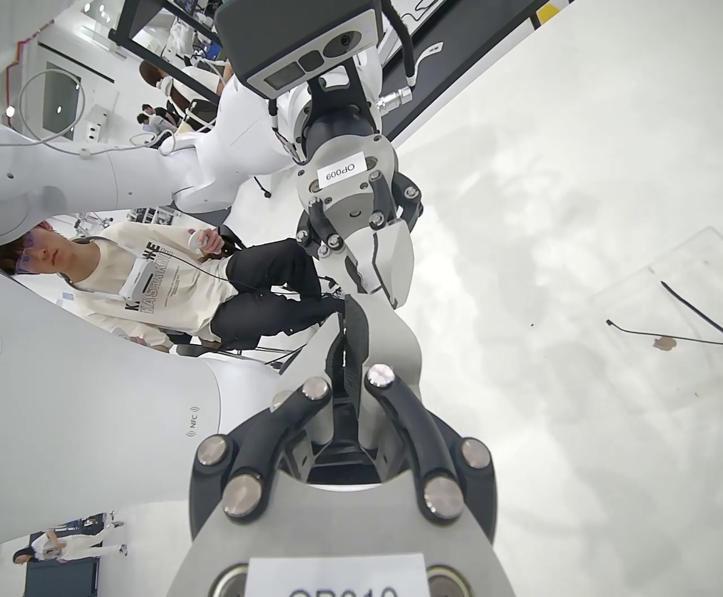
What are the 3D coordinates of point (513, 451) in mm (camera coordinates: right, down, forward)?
(154, 148, 243)

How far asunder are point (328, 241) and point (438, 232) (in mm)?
241

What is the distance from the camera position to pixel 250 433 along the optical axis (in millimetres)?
70

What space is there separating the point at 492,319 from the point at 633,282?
0.402 ft

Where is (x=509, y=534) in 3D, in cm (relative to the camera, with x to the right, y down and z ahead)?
(14.5, 21.7, 22.6)

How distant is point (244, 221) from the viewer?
2741 millimetres

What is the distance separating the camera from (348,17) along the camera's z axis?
9.8cm

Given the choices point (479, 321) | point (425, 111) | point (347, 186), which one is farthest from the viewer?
point (425, 111)

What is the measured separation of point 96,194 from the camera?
1.076ft

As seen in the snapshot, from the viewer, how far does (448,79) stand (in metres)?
0.723

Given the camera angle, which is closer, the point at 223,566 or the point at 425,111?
the point at 223,566

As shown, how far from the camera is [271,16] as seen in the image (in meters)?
0.099

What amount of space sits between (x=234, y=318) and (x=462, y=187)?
86.0cm

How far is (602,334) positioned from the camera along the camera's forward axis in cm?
21.6

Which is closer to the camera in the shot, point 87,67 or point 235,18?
point 235,18

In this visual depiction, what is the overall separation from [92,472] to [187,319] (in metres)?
0.845

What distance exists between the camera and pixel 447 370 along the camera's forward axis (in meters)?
0.312

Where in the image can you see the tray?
(676, 383)
